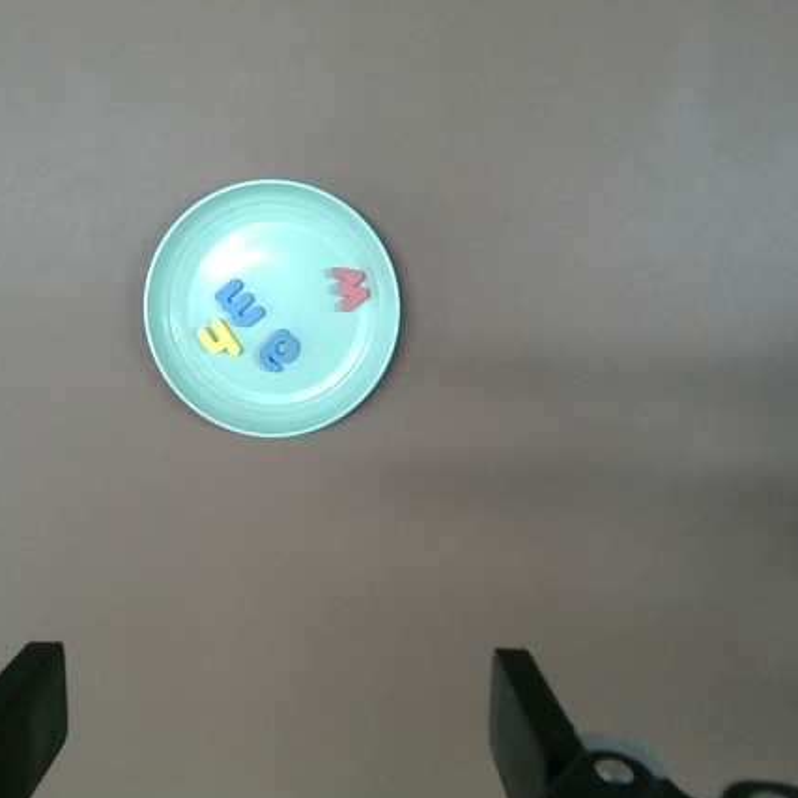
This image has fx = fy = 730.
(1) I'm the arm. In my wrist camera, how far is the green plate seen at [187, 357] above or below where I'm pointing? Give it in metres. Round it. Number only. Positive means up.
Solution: +0.07
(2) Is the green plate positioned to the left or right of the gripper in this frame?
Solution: left
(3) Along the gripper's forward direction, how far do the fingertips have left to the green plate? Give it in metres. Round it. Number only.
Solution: 0.43
